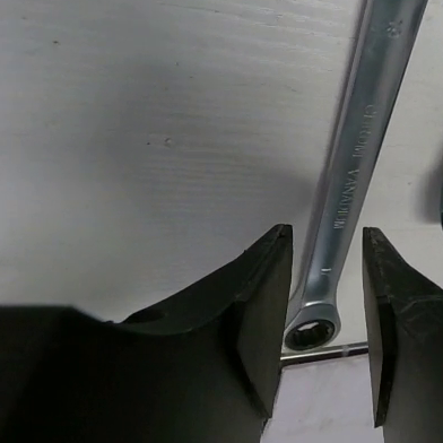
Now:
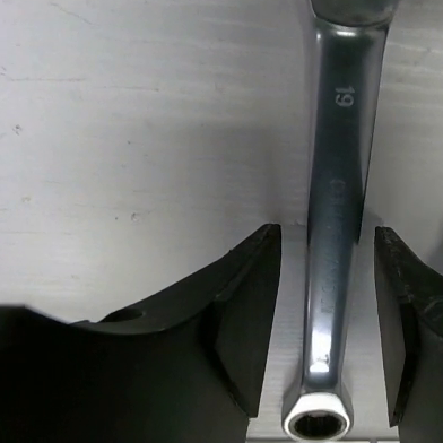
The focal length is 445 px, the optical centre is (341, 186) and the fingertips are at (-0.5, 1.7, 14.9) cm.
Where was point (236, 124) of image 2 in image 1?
[283, 49]
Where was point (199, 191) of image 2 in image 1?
[236, 115]
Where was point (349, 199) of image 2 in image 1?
[377, 122]
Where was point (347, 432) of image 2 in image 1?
[333, 338]
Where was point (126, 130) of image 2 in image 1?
[174, 51]
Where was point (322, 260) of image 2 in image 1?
[342, 180]
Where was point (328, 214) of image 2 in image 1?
[356, 136]
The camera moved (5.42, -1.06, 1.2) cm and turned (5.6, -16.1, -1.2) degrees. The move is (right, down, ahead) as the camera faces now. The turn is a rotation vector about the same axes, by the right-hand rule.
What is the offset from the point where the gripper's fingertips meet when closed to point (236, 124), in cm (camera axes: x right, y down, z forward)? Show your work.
In image 1: (283, 49)
Lens distortion: small
With the camera's turn undone = (283, 49) rotated by (-5.6, 16.1, 1.2) degrees = (411, 95)
Shift in x = 411 - 236 = 175 px
Pixels from centre = 411 - 341 = 70 px
Depth = (focal length * move right - pixels from centre * move ahead) / shift = (445 * 5.42 - 70 * 1.2) / 175 = (2411.9 - 84) / 175 = 2327.9 / 175 = 13.3 cm
Right of the camera = (x - centre x) * depth / focal length = (236 - 341) * 13.3 / 445 = -3.1 cm
Down from the camera = (y - centre y) * depth / focal length = (124 - 186) * 13.3 / 445 = -1.9 cm
From the fingertips = (right, down, depth) - fingertips = (-3.1, -1.9, 13.3) - (-0.5, 1.7, 14.9) = (-2.6, -3.6, -1.6) cm
Between the fingers? no
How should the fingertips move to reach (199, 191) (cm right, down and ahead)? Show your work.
In image 1: (236, 115)
Lens distortion: small
With the camera's turn undone = (236, 115) rotated by (-5.6, 16.1, 1.2) degrees = (364, 160)
Shift in x = 364 - 199 = 165 px
Pixels from centre = 364 - 341 = 23 px
Depth = (focal length * move right - pixels from centre * move ahead) / shift = (445 * 5.42 - 23 * 1.2) / 165 = (2411.9 - 27.6) / 165 = 2384.3 / 165 = 14.5 cm
Right of the camera = (x - centre x) * depth / focal length = (199 - 341) * 14.5 / 445 = -4.6 cm
Down from the camera = (y - centre y) * depth / focal length = (191 - 186) * 14.5 / 445 = 0.2 cm
From the fingertips = (right, down, depth) - fingertips = (-4.6, 0.2, 14.5) - (-0.5, 1.7, 14.9) = (-4.1, -1.5, -0.4) cm
Between the fingers? maybe
